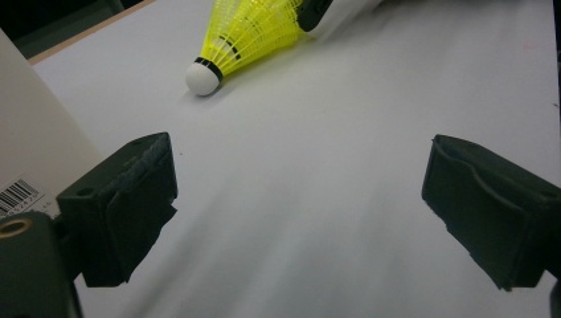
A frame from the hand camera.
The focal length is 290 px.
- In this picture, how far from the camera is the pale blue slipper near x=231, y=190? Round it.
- not in the image
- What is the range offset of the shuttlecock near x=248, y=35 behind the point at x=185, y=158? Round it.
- 0.04 m
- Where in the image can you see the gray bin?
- not in this picture
